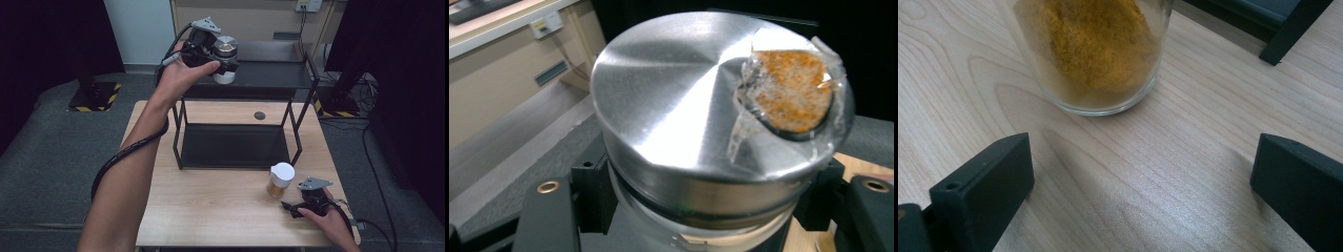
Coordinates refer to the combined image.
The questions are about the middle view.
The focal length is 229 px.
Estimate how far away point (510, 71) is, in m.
1.274
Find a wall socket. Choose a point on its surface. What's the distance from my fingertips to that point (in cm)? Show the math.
Where the fingertips would meet: pixel (691, 141), depth ≈ 11.4 cm
Wall socket: pixel (548, 22), depth ≈ 133.7 cm
Forward = object depth - fingertip depth = 133.7 - 11.4 = 122.3 cm
Right of the fingertips ≈ -74.0 cm
Down from the fingertips ≈ -62.1 cm
Straight-line distance = √(forward² + right² + down²) = √(122.3² + (-74.0)² + (-62.1)²) = 155.9 cm
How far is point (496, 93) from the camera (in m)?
1.249
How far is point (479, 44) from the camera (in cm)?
110.7
